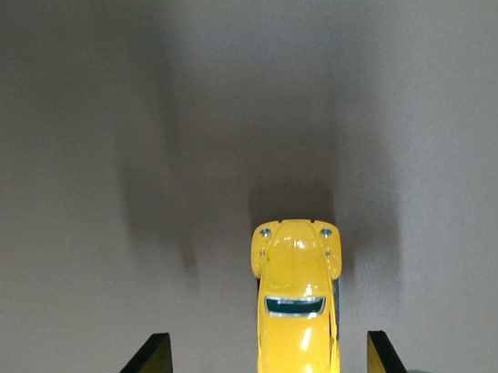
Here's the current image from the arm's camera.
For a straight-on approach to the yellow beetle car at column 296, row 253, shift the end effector 0.012 metres to the right and 0.042 metres up.
